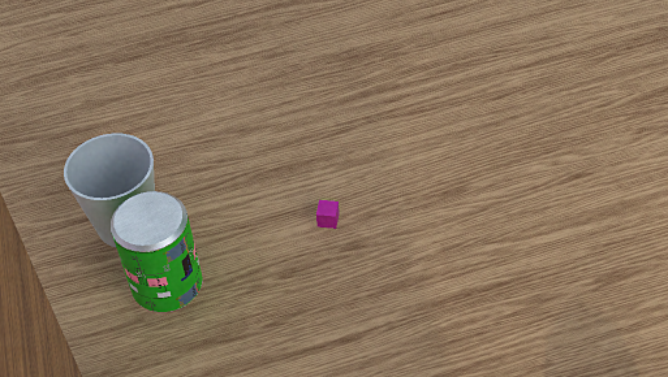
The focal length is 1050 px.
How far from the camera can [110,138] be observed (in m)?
1.093

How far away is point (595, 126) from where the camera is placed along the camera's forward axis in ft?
3.931

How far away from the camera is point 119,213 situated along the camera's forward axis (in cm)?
100.2

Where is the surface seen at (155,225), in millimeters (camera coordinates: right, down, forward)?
(-169, 35, 991)

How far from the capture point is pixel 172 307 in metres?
1.049

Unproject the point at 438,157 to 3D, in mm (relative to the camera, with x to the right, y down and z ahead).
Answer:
(117, -34, 1178)

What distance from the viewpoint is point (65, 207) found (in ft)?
3.792

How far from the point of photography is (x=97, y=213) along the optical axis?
1059mm

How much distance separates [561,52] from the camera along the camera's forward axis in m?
1.281

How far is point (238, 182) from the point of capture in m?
1.168

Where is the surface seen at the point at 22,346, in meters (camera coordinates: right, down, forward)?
(-0.141, 0.072, 0.473)

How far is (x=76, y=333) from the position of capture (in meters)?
1.047
